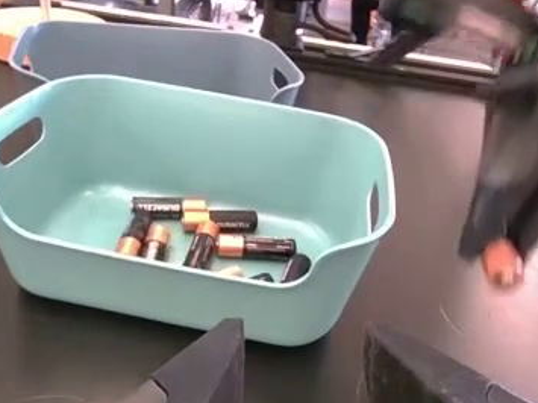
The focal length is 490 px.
By how much, and which way, is the copper-topped battery at 235,218 off to the side of the gripper? A rough figure will do. Reply in plain English.
Answer:
From here, 3cm to the left.
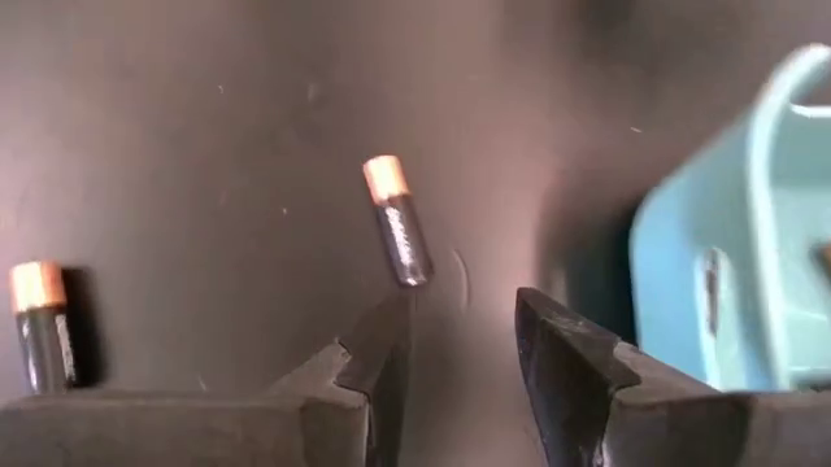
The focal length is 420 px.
By how much, and which way, is the silver-and-black cylindrical battery at 39,296 off to the side of the gripper? A rough figure will do. Reply in plain English.
Answer:
From here, 15cm to the left.
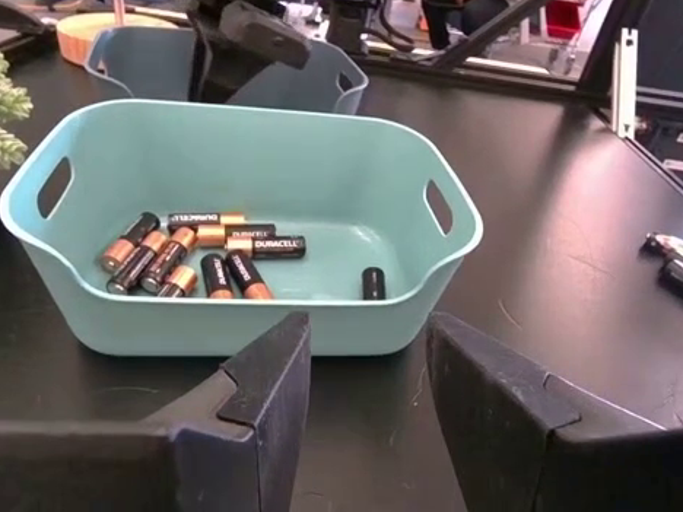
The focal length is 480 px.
By how much, and which way, is the teal tray at 329,175 off to the side of the gripper? A rough figure will do. Reply in plain English.
Answer:
From here, 1cm to the left.
